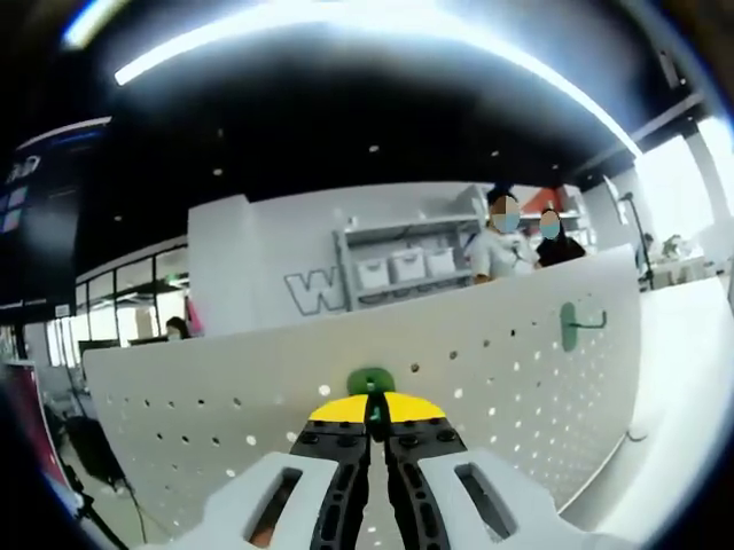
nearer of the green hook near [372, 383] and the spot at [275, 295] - The green hook near [372, 383].
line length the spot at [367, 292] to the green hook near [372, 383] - 1.91 metres.
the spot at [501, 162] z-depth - 2.62 metres.
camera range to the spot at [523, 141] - 2.25 metres.
